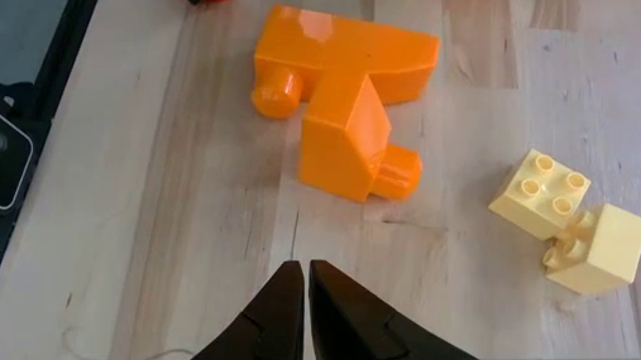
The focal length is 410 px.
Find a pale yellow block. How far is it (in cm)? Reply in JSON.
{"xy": [537, 198], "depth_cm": 19.6}
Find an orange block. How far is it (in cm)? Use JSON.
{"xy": [314, 43], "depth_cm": 21.9}
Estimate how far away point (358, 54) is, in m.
0.215
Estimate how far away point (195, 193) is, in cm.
22.6
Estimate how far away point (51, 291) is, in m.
0.209
